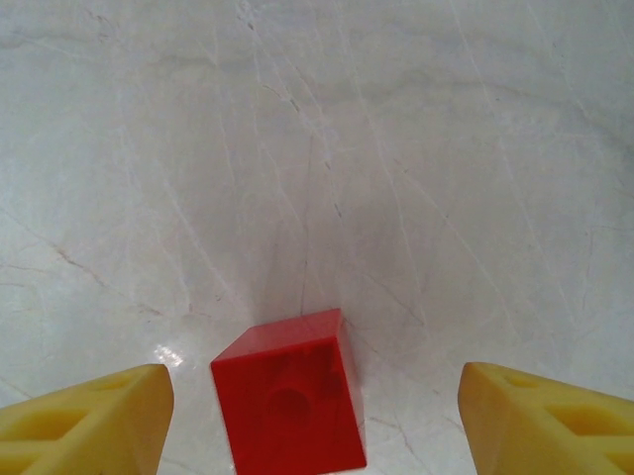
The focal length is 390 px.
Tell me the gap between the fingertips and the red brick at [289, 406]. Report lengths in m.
0.007 m

